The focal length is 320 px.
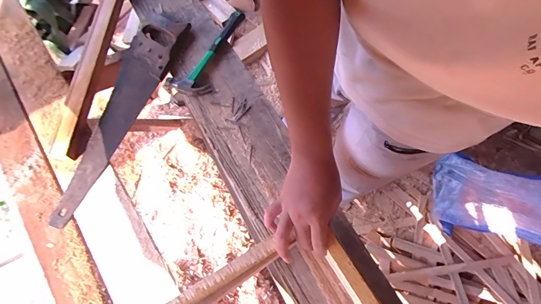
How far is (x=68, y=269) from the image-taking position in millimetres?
539

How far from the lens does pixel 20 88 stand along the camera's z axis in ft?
2.31

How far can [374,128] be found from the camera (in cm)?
54.9

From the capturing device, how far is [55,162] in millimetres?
616

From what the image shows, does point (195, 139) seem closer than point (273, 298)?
No

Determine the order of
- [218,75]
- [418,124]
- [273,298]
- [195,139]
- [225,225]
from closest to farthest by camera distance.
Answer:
1. [418,124]
2. [218,75]
3. [273,298]
4. [225,225]
5. [195,139]

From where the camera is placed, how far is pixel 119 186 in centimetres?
60.3

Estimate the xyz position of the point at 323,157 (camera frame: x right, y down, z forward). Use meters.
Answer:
(0.075, 0.007, 0.442)

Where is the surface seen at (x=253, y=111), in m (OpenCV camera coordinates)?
(-0.036, -0.085, 0.670)

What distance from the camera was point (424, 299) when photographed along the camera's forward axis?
1085 mm

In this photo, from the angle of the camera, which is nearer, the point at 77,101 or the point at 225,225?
the point at 77,101

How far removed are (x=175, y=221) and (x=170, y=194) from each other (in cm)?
9.8

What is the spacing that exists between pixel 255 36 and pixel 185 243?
0.96 meters

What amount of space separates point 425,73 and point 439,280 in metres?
1.07

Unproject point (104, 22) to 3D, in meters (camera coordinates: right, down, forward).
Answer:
(-0.385, -0.301, 0.733)

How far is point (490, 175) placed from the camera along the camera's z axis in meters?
1.16

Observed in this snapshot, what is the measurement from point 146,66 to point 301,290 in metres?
0.55

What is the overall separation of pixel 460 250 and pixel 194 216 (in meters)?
0.96

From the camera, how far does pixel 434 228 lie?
1173mm

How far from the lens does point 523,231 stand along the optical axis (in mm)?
1062

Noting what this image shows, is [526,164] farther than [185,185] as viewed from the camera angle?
Yes

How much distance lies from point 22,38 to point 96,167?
1.385 feet

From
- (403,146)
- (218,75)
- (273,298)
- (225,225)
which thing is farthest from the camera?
(225,225)
